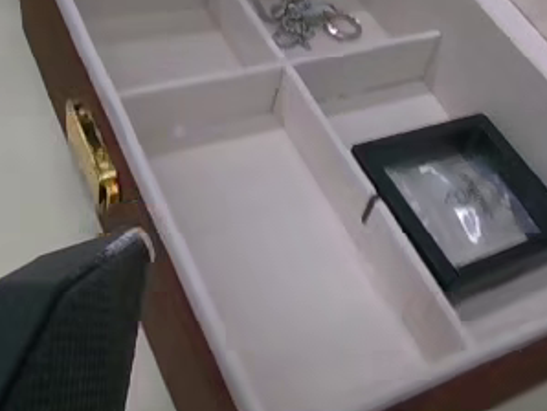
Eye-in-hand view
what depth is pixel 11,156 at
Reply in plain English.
Estimated at 27 centimeters.
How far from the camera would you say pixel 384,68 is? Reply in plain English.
Roughly 32 centimeters.
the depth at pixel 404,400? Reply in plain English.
Roughly 19 centimeters from the viewpoint.
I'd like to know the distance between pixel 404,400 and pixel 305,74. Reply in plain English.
Just about 16 centimeters.
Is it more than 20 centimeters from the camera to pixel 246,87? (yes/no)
yes
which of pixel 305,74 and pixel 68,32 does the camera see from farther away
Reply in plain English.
Pixel 305,74 is further.
